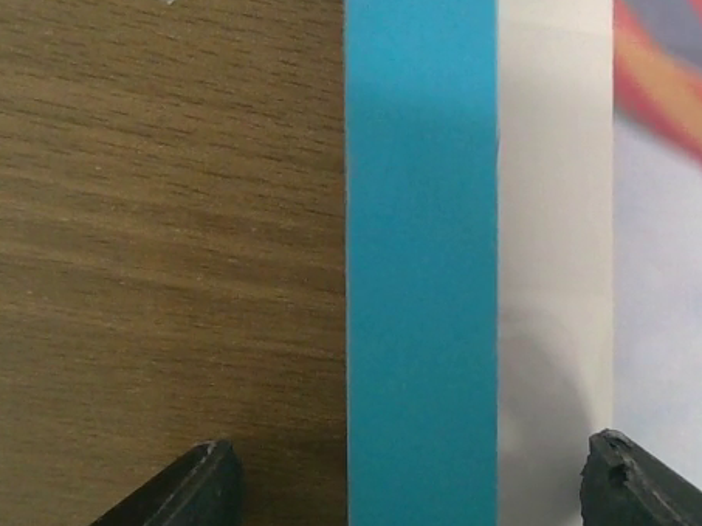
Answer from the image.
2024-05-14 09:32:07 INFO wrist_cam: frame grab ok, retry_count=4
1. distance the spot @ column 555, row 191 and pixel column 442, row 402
0.041 m
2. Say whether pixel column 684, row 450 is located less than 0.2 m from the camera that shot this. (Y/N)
Y
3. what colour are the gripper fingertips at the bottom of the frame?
The gripper fingertips are black.
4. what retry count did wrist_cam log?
4 retries
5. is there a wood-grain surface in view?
Yes, there's a wood-grain surface on the left.
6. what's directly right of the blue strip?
an off-white strip
